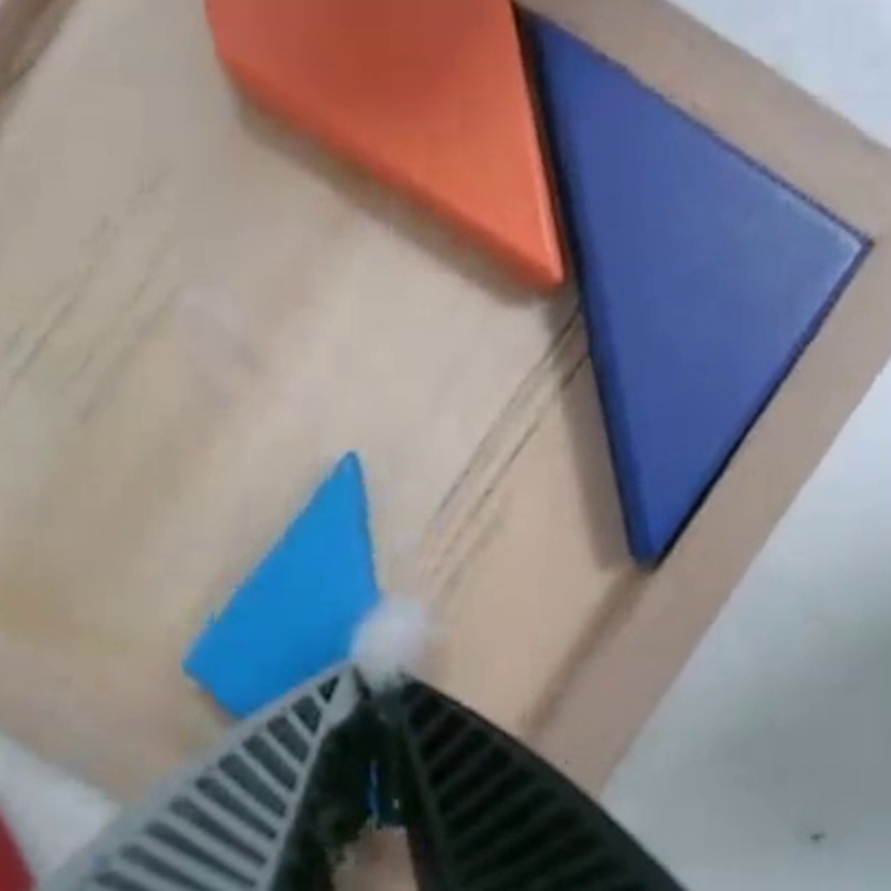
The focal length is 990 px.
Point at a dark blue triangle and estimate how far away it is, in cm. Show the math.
Location: (688, 281)
Endpoints: (579, 290), (858, 232)
Size in pixels = √((858 − 579)² + (290 − 232)²) = 285 px
True size ≈ 3.4 cm
Depth = focal length × true size ÷ size in pixels = 990 × 3.4 ÷ 285 = 11.8 cm
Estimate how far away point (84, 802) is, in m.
0.133
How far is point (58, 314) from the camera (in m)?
0.126
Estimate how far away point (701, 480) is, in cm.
12.1
